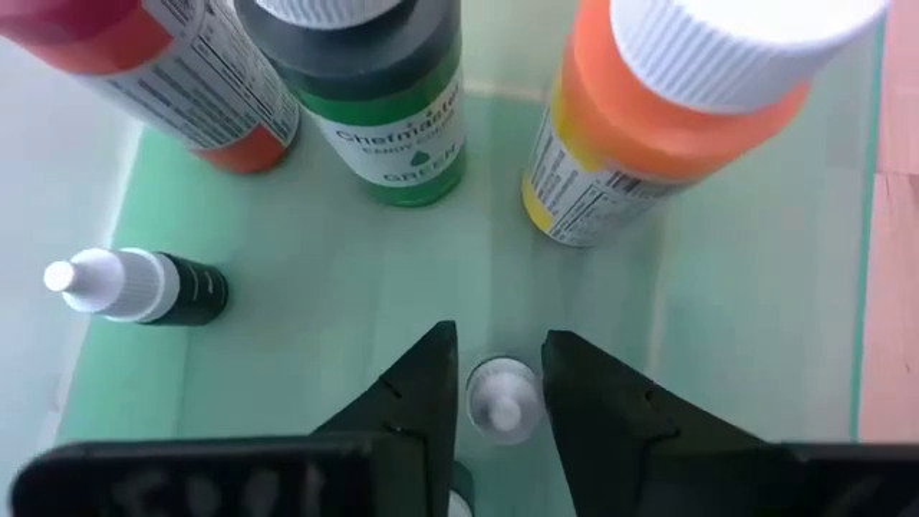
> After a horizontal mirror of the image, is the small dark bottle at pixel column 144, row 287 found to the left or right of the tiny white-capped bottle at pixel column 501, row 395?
right
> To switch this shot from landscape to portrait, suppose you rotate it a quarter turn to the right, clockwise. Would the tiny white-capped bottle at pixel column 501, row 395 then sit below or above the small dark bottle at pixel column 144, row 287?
below
